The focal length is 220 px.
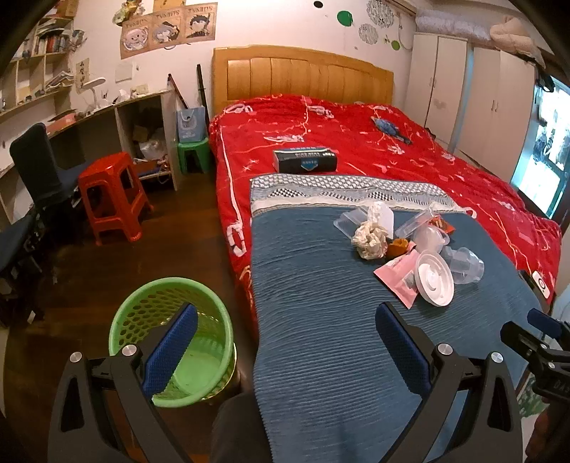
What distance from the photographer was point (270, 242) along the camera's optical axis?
0.382 m

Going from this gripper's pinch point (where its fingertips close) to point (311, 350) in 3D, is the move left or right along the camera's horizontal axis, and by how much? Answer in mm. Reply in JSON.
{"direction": "right", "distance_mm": 30}

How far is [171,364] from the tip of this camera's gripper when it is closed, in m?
0.076

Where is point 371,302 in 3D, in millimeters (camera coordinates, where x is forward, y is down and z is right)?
(274, 82, 118)

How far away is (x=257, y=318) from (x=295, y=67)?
1956 millimetres

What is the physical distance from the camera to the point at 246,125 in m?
1.027

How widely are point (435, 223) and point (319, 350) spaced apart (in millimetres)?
411

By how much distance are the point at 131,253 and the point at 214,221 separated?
53.2cm

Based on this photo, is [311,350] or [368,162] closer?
[311,350]

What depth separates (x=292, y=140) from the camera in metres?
0.861

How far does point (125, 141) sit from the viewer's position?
1141 millimetres

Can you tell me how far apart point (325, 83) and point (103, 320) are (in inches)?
91.20

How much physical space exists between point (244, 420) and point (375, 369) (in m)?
0.193

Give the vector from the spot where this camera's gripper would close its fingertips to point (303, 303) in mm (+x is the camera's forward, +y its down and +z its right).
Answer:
(155, 48, 26)

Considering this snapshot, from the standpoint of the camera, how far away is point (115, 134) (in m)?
1.207

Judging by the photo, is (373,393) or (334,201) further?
(334,201)

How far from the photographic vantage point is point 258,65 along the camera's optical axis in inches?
52.89

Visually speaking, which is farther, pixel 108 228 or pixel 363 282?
pixel 108 228

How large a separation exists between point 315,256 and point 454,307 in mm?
255

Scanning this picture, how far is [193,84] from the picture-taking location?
1381 mm

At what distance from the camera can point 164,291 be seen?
1.414ft

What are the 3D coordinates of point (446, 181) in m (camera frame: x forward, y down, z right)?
(0.730, -0.263, 0.698)

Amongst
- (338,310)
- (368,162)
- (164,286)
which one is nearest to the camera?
(338,310)

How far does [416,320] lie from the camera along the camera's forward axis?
26.0cm

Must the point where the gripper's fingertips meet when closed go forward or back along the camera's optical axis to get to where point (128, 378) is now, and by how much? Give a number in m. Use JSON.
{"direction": "back", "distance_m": 0.084}

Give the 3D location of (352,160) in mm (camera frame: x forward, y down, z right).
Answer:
(702, -283, 238)

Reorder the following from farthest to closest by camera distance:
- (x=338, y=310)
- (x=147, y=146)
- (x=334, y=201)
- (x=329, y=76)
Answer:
(x=329, y=76), (x=147, y=146), (x=334, y=201), (x=338, y=310)
